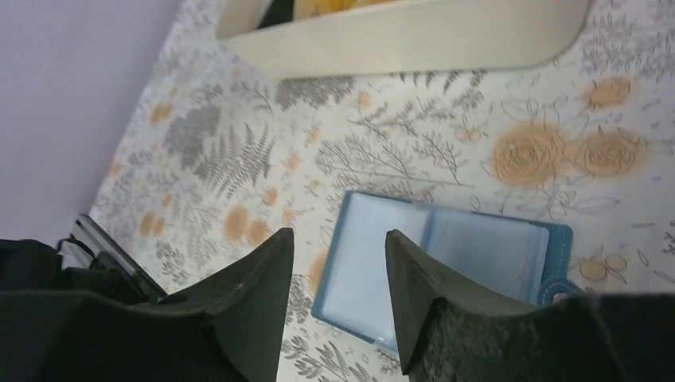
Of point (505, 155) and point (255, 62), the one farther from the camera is point (255, 62).
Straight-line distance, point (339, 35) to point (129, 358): 0.273 m.
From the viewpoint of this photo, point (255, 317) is 0.085 m away.
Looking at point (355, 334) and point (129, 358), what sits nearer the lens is point (129, 358).
